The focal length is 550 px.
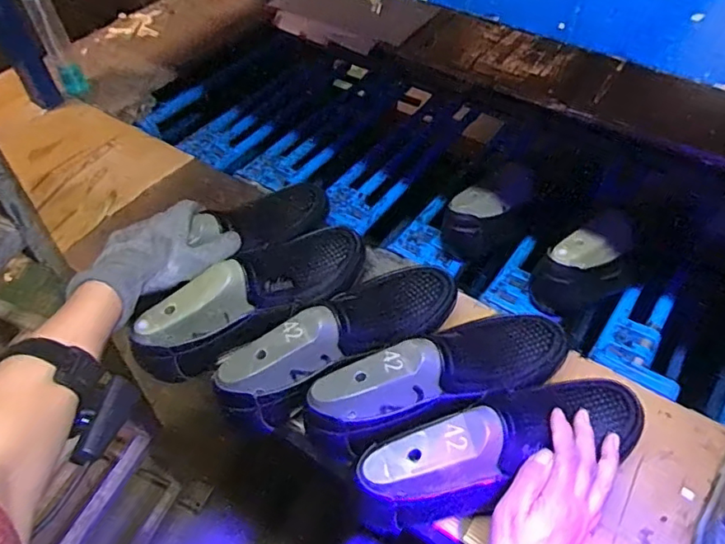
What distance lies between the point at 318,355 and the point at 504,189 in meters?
0.325

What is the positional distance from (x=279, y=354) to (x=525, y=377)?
0.231 m

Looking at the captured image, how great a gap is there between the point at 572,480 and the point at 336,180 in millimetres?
527

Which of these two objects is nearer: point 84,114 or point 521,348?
point 521,348

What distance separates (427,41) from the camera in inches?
40.19

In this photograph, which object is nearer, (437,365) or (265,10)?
(437,365)

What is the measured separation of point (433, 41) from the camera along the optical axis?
1017 mm

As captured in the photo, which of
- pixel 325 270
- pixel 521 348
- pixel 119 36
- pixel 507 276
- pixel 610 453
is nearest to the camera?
pixel 610 453

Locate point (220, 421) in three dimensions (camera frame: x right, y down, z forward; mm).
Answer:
(-310, 326, 1199)

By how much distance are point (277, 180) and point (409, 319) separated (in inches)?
14.52

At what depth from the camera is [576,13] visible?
34.1 cm

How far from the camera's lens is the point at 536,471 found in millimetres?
436

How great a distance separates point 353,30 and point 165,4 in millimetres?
381

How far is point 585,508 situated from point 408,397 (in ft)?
0.536

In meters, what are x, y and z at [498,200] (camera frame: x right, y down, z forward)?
(0.167, -0.087, 0.675)

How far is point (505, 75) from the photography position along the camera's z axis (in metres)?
0.954

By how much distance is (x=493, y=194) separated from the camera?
0.672m

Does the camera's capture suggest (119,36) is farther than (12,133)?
Yes

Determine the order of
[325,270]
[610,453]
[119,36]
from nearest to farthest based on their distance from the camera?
[610,453] < [325,270] < [119,36]

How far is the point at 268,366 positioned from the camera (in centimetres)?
49.0

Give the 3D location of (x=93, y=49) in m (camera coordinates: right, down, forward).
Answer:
(-0.486, -0.402, 0.994)

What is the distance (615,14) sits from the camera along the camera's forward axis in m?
0.328

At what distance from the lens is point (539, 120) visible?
909mm
